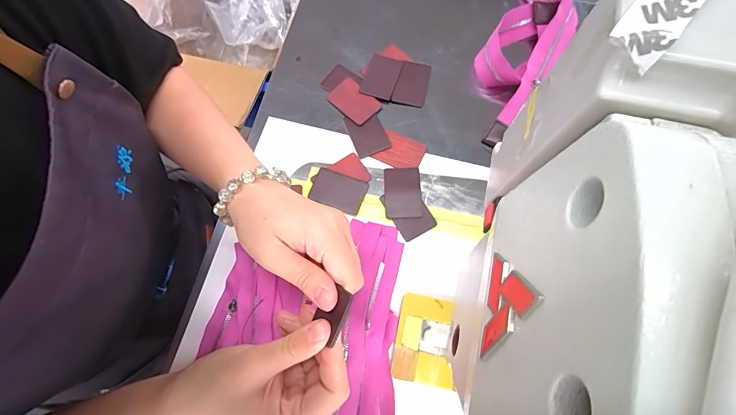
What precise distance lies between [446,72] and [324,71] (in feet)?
0.439

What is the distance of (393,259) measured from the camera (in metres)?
0.330

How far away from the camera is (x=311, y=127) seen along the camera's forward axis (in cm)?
37.5

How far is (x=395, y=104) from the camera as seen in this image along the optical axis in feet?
1.255

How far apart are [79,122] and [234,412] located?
0.200 meters

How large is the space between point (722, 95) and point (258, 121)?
36.8cm

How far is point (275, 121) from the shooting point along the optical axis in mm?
378

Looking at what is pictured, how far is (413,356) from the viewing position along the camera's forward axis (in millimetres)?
303

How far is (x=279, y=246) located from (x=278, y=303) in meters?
0.103

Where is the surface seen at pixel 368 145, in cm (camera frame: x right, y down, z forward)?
(0.1, -6.3, 36.6)

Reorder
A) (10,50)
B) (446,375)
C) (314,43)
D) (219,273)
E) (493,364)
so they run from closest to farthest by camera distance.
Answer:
1. (493,364)
2. (10,50)
3. (446,375)
4. (219,273)
5. (314,43)

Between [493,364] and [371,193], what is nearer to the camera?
[493,364]

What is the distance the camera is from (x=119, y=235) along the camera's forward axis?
25.3 cm

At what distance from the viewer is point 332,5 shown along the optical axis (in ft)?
1.362

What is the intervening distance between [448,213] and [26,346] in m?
0.310

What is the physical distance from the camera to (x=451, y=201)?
0.347 meters

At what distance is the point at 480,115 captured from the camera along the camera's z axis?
37.7cm

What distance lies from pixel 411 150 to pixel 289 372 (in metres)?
0.229

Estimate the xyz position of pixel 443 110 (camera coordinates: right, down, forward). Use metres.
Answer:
(0.080, -0.103, 0.381)

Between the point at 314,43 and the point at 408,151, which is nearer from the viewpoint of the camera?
the point at 408,151

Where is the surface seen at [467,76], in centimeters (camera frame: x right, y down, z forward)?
(10.8, -14.2, 39.1)

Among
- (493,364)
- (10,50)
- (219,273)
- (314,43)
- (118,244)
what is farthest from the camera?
(314,43)

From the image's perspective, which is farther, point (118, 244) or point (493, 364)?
point (118, 244)
